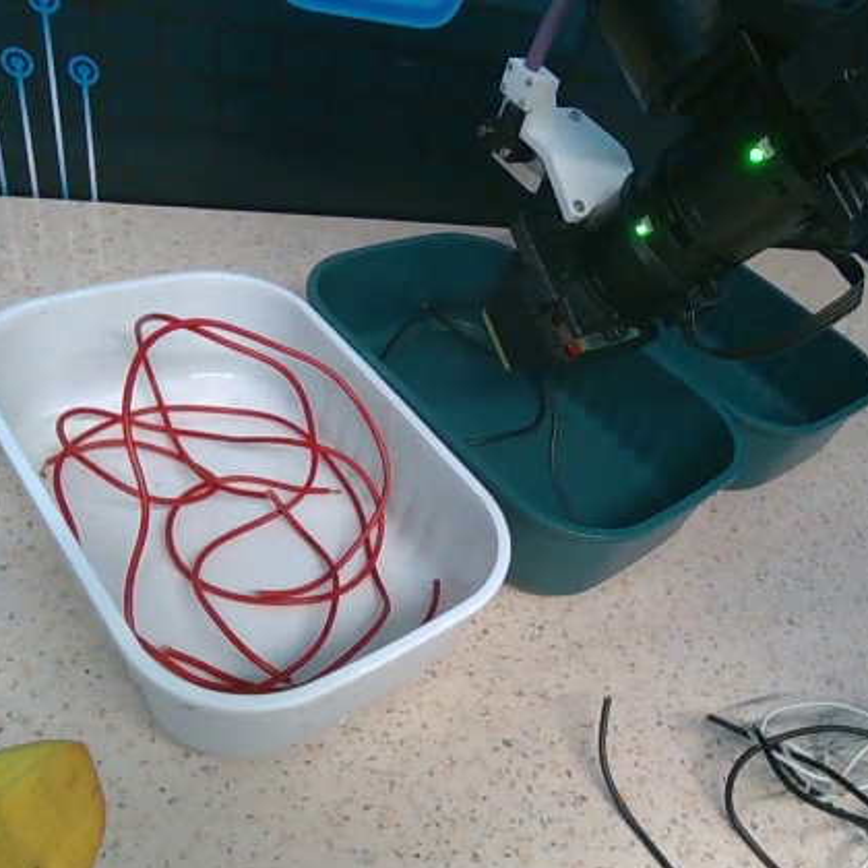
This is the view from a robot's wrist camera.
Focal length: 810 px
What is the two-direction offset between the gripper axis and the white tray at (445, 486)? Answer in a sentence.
Move the gripper 2.5 centimetres left and 9.3 centimetres down.
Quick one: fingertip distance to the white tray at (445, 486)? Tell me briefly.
Estimated at 28.1 centimetres.
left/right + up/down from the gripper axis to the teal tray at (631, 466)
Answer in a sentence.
Aligning the claw with the teal tray at (631, 466) in the gripper's frame takes 8.1 centimetres right and 13.6 centimetres down.
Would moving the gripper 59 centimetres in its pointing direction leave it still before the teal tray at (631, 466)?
no
